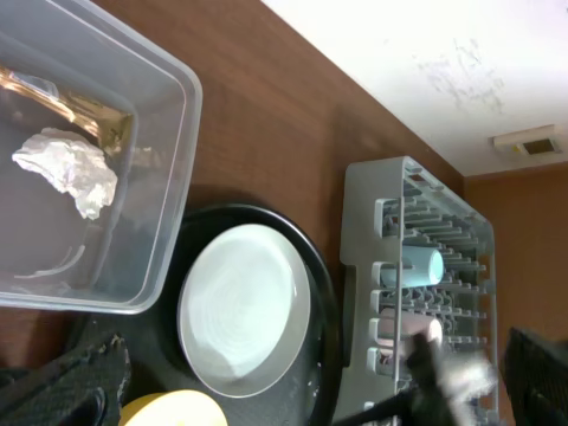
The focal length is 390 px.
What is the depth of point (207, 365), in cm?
39.7
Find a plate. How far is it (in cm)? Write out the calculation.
Location: (244, 295)
Edges: (243, 225), (243, 397)
Apparent span = 397 - 225 = 172 px
Physical span ≈ 18.7 cm
Distance = focal length × physical span / apparent span = 390 × 18.7 / 172 = 42.4 cm
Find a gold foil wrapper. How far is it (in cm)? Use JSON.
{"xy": [105, 122], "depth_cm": 31.5}
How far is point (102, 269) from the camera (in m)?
0.318
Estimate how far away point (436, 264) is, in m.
0.616
